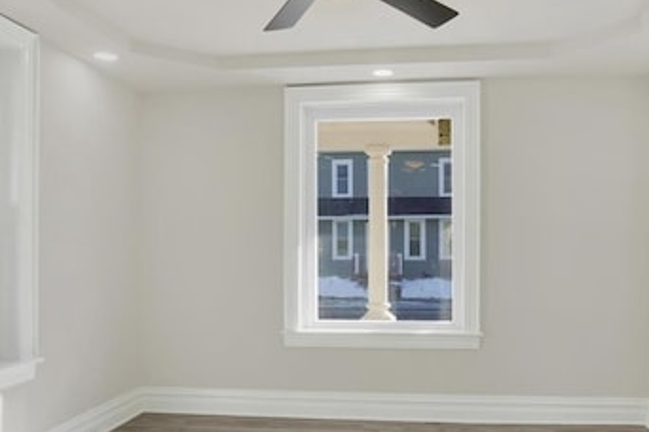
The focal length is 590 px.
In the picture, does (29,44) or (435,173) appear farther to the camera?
(435,173)

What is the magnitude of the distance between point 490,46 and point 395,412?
256cm

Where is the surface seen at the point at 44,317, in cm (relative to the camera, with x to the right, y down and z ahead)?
(-157, 59, 355)

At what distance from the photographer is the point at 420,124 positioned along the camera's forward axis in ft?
14.2

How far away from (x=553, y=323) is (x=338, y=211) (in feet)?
5.72

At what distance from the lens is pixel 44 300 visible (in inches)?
140

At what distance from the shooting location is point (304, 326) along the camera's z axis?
4344 mm

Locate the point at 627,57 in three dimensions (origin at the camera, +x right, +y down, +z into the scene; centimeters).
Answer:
(190, -99, 352)

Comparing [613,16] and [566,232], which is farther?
[566,232]

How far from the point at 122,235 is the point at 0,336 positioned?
3.79ft

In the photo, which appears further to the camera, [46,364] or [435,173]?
[435,173]

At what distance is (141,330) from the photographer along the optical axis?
179 inches

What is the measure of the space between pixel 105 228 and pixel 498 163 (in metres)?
2.71

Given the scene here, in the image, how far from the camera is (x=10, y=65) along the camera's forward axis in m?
3.39

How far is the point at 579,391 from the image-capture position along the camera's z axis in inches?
152

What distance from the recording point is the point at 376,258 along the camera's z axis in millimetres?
4372

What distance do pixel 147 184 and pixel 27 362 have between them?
5.43 feet

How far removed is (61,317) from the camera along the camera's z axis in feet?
12.1

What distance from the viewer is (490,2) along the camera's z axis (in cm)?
305

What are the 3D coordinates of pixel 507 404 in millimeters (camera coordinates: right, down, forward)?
(1282, 1318, 3927)

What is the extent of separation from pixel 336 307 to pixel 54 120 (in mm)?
2195
